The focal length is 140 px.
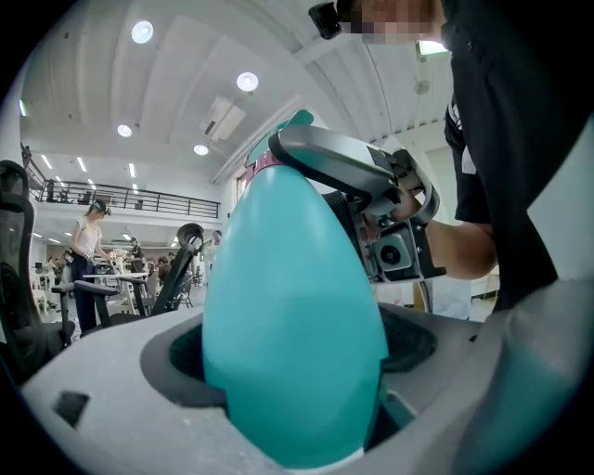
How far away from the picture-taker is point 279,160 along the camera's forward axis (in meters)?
0.076
